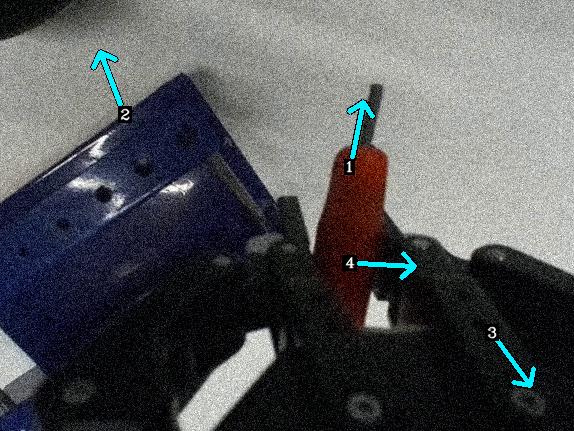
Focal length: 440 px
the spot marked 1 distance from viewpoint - 0.28 meters
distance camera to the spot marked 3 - 0.07 meters
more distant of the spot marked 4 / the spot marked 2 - The spot marked 2
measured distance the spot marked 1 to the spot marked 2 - 0.16 meters
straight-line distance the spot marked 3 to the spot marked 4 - 0.05 meters
